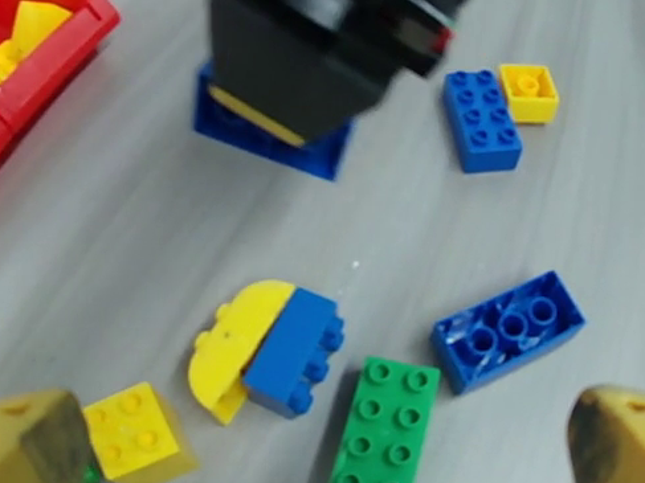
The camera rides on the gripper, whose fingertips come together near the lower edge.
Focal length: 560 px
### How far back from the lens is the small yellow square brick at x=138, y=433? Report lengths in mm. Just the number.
178

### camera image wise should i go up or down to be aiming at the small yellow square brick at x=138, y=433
down

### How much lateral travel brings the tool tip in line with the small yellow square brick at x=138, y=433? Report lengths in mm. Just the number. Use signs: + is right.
-68

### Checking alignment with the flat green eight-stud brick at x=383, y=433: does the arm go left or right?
right

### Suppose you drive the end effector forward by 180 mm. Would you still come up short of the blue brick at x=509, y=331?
nope

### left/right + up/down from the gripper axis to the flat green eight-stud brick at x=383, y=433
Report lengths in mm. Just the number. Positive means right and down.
[24, 99]

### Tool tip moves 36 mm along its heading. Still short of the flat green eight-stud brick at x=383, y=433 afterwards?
yep

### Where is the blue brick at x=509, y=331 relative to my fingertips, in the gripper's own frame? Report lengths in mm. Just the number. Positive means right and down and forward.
[84, 87, 110]

